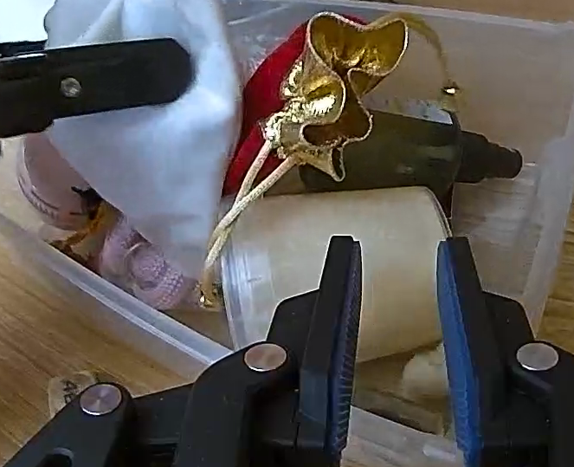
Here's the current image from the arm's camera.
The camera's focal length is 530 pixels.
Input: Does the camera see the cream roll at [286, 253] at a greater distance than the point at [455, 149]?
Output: no
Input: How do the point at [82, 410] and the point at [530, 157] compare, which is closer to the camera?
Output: the point at [82, 410]
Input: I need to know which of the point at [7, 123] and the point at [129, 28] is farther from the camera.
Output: the point at [129, 28]
